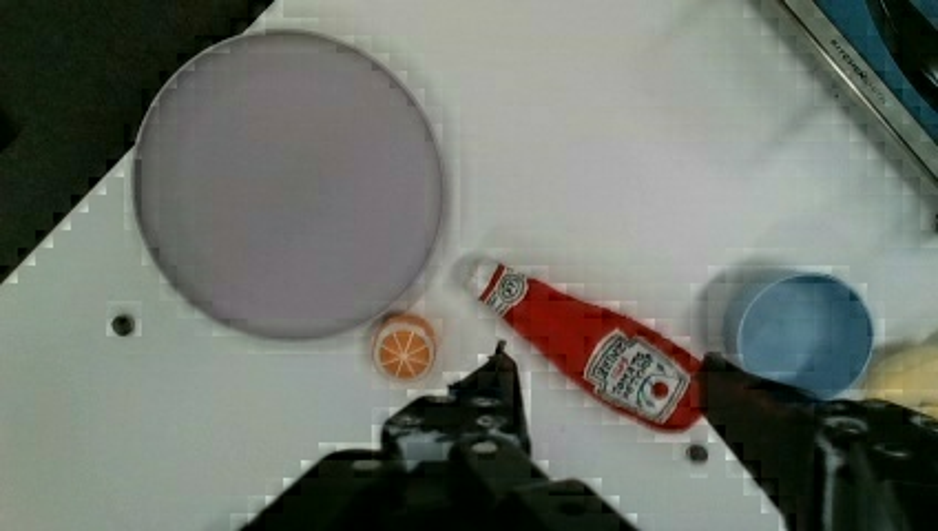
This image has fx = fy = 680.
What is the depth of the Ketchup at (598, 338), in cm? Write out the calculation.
Actual size: about 6.2 cm
Endpoints: (577, 381), (613, 310)
Size in the image = sqrt((613 - 577)^2 + (381 - 310)^2) = 80 px
Depth = focal length * actual size / size in the image = 680 * 6.2 / 80 = 52.7 cm
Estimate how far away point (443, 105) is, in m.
0.56
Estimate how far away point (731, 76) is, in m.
0.57
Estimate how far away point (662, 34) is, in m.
0.57
